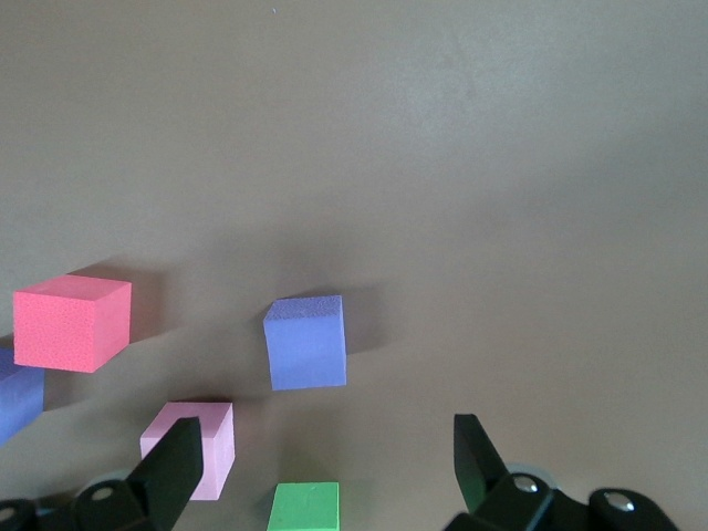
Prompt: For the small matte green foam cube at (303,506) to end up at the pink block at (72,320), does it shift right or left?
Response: left

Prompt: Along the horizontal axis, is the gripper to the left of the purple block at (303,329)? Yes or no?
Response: no

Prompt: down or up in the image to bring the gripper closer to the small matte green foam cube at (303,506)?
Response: down

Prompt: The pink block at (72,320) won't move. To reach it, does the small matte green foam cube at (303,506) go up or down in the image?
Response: up

